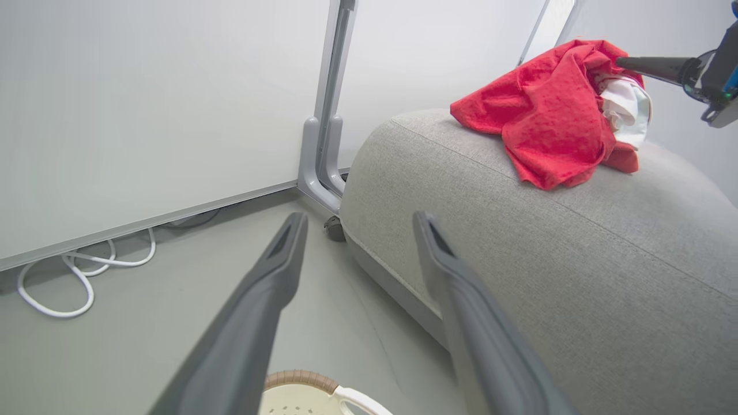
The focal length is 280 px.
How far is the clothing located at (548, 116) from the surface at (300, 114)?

Best guess: 47.7 centimetres.

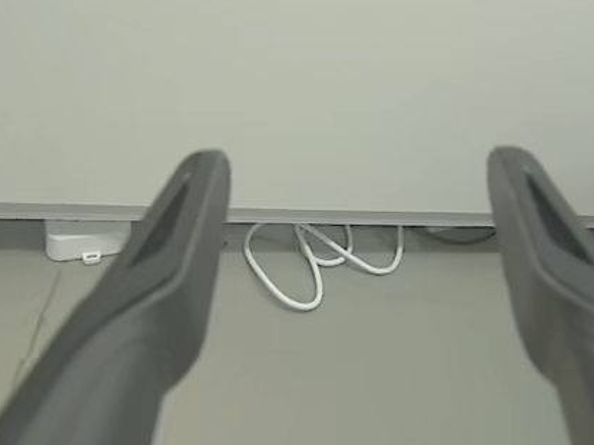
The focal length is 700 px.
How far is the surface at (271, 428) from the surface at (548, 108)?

Best guess: 44.2 centimetres.

